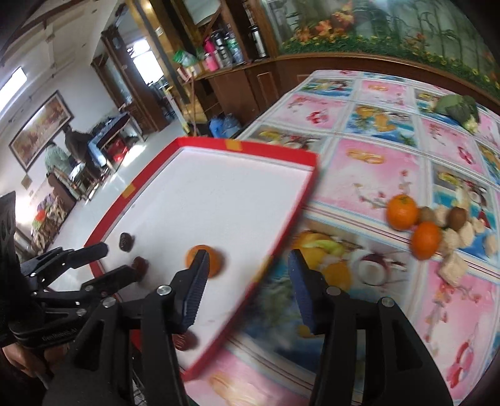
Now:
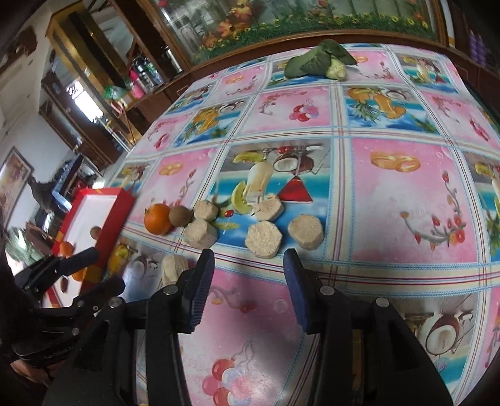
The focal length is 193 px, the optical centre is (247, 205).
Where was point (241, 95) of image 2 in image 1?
[398, 108]
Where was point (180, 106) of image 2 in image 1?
[318, 90]
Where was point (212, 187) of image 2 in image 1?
[433, 196]
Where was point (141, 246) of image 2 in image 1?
[368, 241]
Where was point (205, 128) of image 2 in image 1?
[384, 127]
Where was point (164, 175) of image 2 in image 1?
[359, 160]
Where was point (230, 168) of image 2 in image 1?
[440, 183]
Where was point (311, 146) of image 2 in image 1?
[481, 188]
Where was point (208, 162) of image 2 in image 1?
[417, 168]
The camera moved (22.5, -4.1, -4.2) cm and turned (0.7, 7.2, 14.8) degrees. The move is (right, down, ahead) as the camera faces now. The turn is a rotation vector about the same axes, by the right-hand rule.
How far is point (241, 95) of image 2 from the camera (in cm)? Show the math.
Match in image 1: (398, 108)
Lens distortion: too large to triangulate
Depth by eye ≈ 33.8 cm
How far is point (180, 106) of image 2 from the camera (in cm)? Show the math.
Match in image 1: (318, 90)
Lens distortion: too large to triangulate
Depth by eye ≈ 44.0 cm
